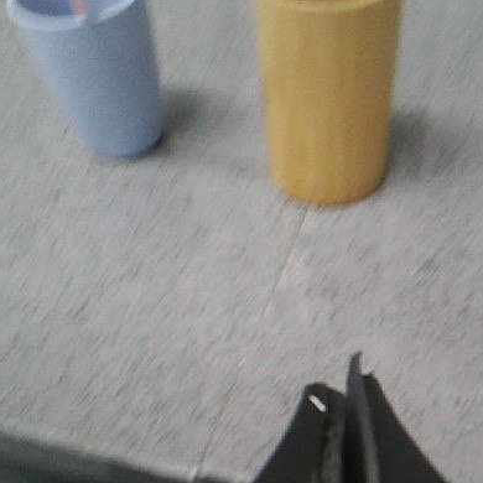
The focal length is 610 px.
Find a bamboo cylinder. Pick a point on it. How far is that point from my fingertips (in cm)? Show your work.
Where the fingertips would meet: at (347, 427), depth ≈ 11.7 cm
Bamboo cylinder: at (328, 30), depth ≈ 30.4 cm
Ahead = object depth - fingertip depth = 30.4 - 11.7 = 18.7 cm
Right of the fingertips ≈ -0.4 cm
Down from the fingertips ≈ -14.6 cm
Distance = √(ahead² + right² + down²) = √(18.7² + (-0.4)² + (-14.6)²) = 23.7 cm
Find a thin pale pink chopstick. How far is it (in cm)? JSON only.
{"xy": [81, 9], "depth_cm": 34.1}
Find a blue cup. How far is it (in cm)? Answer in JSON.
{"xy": [97, 63], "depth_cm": 36.0}
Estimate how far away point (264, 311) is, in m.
0.340
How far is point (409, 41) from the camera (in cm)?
52.8
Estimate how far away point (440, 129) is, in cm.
44.6
